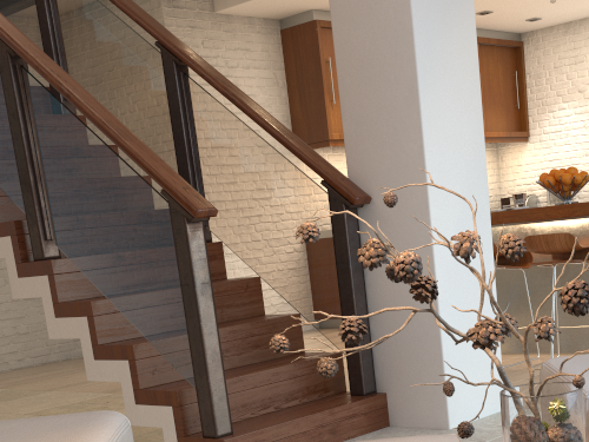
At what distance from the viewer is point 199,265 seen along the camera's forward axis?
4.08 meters

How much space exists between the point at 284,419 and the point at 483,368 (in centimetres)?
99

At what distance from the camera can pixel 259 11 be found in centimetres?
963

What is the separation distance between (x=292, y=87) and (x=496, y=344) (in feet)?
28.5

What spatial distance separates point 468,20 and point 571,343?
245cm

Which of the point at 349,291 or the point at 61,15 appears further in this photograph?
the point at 61,15

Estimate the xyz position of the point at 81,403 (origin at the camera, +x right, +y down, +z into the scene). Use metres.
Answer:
(-1.38, 1.17, 6.70)

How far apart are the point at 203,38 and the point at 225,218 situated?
4378 millimetres

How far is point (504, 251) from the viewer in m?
1.36

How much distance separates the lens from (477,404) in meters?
4.61

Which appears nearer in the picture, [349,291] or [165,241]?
[165,241]

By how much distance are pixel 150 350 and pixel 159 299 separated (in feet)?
0.89

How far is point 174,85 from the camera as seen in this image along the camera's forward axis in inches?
213

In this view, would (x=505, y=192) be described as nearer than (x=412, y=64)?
No

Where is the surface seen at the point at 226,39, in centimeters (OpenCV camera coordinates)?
(-57, -151, 959)

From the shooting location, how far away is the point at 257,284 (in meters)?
5.22

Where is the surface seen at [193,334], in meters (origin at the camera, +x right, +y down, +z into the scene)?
(-0.40, 0.44, 4.08)

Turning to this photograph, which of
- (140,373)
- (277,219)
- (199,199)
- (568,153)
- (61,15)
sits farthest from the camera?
(568,153)

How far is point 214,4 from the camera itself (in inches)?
374

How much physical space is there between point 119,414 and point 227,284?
2436mm

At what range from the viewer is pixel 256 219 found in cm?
514

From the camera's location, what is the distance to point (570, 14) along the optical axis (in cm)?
1127

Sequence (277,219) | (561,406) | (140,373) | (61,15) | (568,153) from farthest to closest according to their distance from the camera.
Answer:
(568,153)
(61,15)
(277,219)
(140,373)
(561,406)
